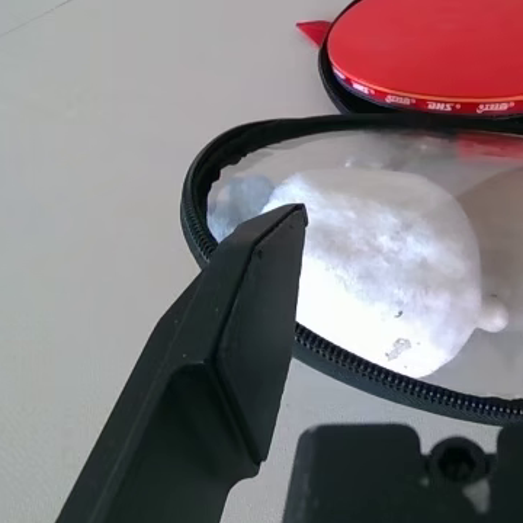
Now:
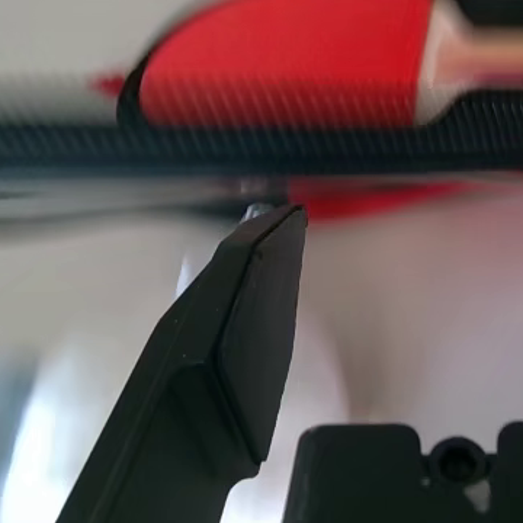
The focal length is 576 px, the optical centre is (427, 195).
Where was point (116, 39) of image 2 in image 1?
[320, 1]
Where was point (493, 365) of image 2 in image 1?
out of view
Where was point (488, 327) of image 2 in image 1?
out of view
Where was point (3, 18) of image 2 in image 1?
out of view
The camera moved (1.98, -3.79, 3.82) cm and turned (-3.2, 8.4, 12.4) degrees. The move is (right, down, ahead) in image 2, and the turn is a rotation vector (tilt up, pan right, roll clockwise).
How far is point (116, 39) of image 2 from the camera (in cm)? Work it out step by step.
In image 1: (320, 1)
Lens distortion: small
With the camera's turn undone = (320, 1) rotated by (3.2, -8.4, -12.4) degrees = (181, -6)
Shift in x = 181 - 116 = 65 px
Pixels from centre = 181 - 427 = -246 px
Depth = (focal length * move right - pixels from centre * move ahead) / shift = (576 * 1.98 - (-246) * 3.82) / 65 = (1140.48 - (-939.72)) / 65 = 2080.2 / 65 = 32.0 cm
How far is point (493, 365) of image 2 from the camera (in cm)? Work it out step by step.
In image 1: out of view, so can't triangulate
Estimated depth: about 20.3 cm
